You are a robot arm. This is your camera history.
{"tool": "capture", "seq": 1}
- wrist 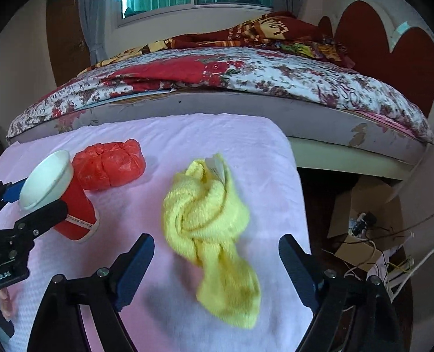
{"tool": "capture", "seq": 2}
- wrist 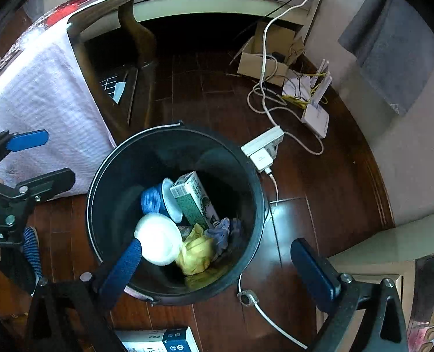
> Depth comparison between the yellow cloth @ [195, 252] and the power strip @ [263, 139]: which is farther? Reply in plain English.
Ranking the yellow cloth @ [195, 252] and the power strip @ [263, 139] by depth, the farther comes out as the power strip.
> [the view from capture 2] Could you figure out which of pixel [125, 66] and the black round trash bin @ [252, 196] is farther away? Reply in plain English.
For pixel [125, 66] versus the black round trash bin @ [252, 196], the deeper object is pixel [125, 66].
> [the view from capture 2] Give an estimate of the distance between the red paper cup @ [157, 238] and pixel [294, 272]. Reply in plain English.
The distance from the red paper cup @ [157, 238] to pixel [294, 272] is 371 millimeters.
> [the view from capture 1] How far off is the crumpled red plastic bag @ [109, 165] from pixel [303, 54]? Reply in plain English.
A string stretched from pixel [303, 54] to the crumpled red plastic bag @ [109, 165] would measure 1120 millimeters.
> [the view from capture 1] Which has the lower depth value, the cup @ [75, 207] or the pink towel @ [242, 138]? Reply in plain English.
Of the two, the cup @ [75, 207] and the pink towel @ [242, 138], the one nearest the camera is the cup.
